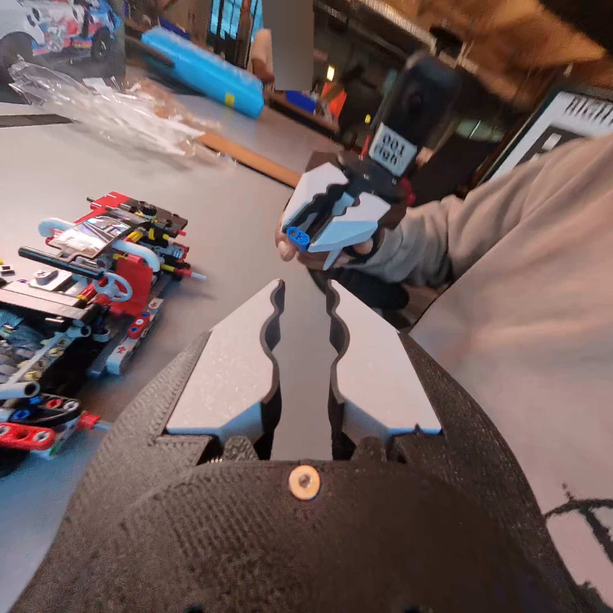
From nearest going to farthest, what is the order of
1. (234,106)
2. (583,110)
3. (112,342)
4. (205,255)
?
1. (112,342)
2. (205,255)
3. (583,110)
4. (234,106)

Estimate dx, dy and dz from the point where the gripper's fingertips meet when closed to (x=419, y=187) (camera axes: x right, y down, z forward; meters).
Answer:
(0.525, -0.542, 1.047)

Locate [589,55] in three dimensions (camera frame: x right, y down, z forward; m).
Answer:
(3.870, -3.433, 3.520)

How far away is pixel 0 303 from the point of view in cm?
13.8

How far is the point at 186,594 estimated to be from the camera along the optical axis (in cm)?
3.8

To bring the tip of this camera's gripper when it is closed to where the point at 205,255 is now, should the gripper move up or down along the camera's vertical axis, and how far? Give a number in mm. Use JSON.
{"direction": "up", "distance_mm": 49}

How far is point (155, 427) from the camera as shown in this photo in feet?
0.208

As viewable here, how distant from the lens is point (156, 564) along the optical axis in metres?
0.040

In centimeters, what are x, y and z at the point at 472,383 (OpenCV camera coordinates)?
(13.9, 6.5, 21.5)

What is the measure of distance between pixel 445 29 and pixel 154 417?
175.67 inches

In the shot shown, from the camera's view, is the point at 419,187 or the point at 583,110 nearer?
the point at 583,110

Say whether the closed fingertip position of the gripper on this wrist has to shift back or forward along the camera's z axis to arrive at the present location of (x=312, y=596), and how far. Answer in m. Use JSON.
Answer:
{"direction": "back", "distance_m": 0.115}

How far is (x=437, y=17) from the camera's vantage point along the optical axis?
442.0 centimetres

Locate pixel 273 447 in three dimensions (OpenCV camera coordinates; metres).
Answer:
(-0.024, 0.103, 0.189)

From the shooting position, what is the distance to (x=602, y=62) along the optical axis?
137.56 inches

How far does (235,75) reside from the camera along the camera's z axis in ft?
2.925

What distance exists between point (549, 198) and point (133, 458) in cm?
36.3

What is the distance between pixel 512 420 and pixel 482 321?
0.090 m

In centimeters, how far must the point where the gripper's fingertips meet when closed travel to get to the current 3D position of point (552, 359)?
18.0

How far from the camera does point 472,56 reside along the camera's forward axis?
173.56 inches

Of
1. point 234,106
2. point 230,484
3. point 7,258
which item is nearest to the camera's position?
point 230,484

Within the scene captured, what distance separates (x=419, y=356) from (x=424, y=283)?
370 mm

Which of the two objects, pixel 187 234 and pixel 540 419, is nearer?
pixel 540 419

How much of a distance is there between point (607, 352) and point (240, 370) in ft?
0.713

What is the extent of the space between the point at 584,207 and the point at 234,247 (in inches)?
14.44

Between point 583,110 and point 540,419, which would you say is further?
point 583,110

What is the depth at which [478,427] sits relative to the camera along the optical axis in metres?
0.064
